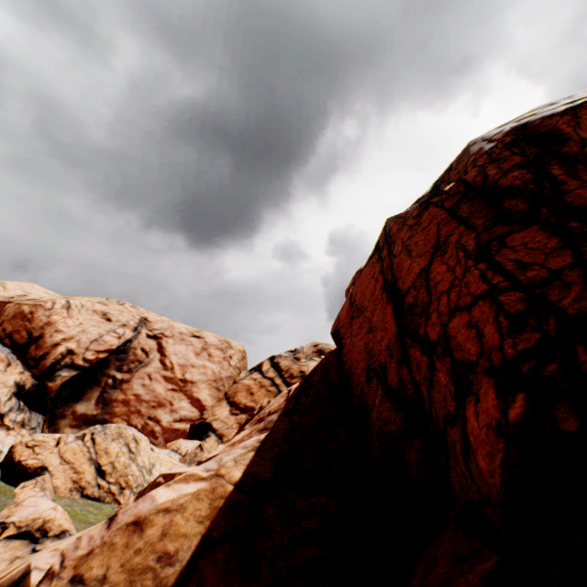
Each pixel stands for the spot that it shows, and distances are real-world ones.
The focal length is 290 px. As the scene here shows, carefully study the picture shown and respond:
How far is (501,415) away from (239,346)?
4217cm

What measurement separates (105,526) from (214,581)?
3.17 m

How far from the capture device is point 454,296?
720 centimetres

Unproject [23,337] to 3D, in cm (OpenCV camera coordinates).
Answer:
(-2616, 431, 2842)

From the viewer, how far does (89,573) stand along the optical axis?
6.54 meters

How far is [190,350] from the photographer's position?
3881 cm

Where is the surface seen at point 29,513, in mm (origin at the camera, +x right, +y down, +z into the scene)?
(-12332, 10273, 13727)

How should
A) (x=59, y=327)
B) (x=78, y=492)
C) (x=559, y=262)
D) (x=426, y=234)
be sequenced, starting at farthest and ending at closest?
(x=59, y=327), (x=78, y=492), (x=426, y=234), (x=559, y=262)

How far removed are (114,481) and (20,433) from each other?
41.2 ft

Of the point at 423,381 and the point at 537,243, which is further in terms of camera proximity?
the point at 423,381

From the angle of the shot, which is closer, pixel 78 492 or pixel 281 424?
pixel 281 424

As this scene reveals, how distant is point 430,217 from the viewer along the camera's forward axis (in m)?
9.68

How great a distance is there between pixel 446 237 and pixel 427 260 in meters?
0.83

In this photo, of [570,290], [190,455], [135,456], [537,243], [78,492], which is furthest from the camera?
[190,455]

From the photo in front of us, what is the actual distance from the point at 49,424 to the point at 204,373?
15.7 m

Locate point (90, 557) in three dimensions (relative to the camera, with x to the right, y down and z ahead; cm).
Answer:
(-475, 617, 687)

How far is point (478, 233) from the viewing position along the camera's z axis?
765cm

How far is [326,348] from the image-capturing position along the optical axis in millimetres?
44375

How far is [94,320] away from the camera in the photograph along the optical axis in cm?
3288

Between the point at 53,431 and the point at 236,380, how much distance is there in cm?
1944

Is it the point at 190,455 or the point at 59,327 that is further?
the point at 59,327

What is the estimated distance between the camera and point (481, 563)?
14.3 feet

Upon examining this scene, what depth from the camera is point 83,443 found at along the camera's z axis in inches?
816
